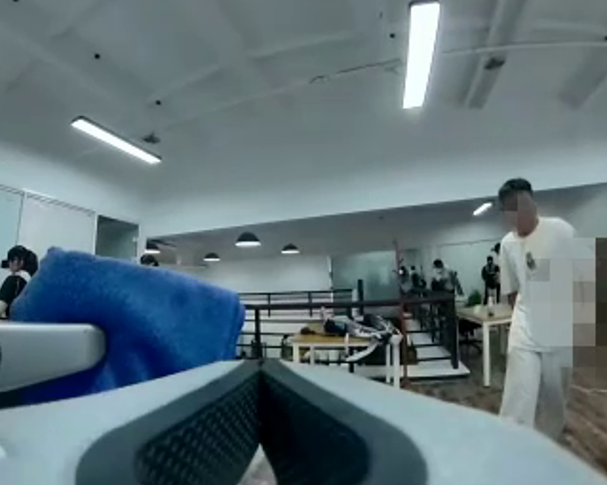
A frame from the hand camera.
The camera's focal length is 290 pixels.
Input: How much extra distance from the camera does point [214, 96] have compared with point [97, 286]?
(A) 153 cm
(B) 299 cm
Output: (B)
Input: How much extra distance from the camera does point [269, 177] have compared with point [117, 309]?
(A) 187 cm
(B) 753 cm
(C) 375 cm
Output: (C)
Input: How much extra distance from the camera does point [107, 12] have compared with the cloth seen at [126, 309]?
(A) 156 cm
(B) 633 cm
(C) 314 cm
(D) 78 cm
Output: (A)
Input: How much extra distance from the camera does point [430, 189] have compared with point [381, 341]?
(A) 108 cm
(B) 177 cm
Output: (A)
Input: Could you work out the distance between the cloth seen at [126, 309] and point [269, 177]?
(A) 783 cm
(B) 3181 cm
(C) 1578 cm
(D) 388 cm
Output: (D)
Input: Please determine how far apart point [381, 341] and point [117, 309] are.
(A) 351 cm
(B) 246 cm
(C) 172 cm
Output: (B)
